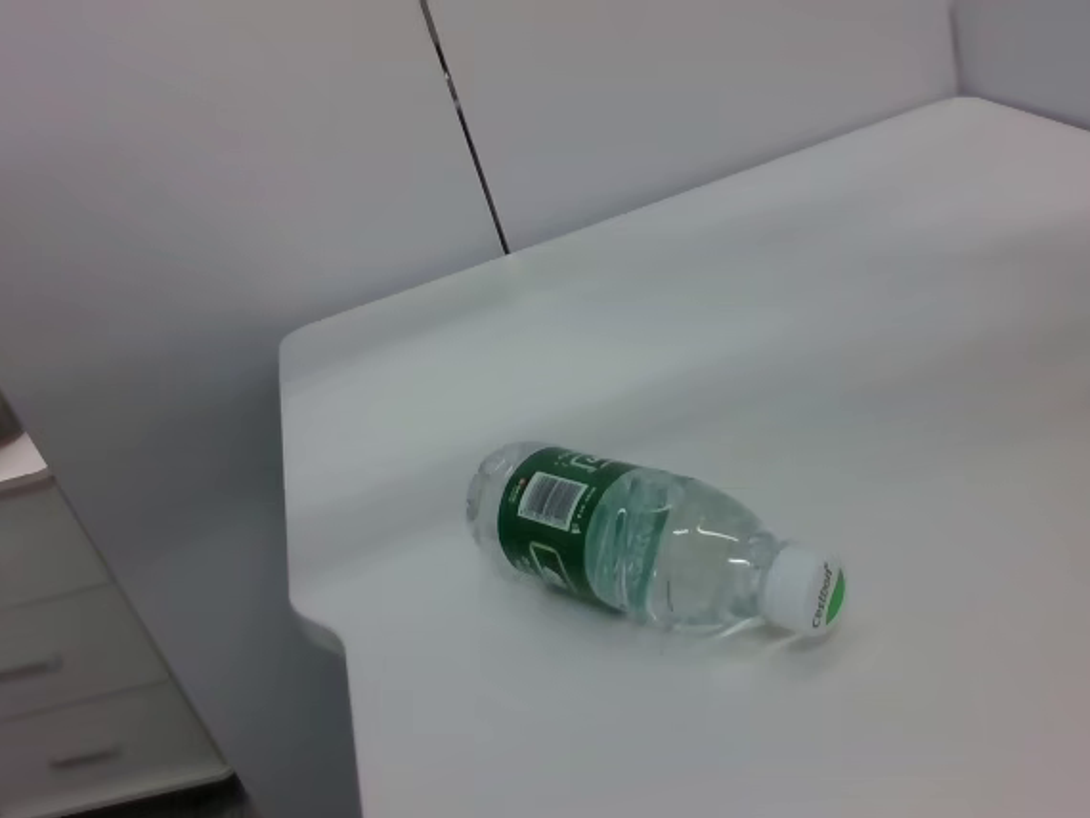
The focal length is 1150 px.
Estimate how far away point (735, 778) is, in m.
0.401
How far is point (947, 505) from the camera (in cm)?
50.2
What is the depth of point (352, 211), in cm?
88.2
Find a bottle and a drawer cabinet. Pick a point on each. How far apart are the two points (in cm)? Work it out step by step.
Bottle: pixel (645, 547), depth ≈ 45.5 cm
Drawer cabinet: pixel (64, 688), depth ≈ 147.5 cm
Offset across the image ≈ 74.6 cm
Depth offset = 147.5 − 45.5 = 102.0 cm
Straight-line distance = √(offset across the image² + depth offset²) = √(74.6² + 102.0²) = 126.4 cm
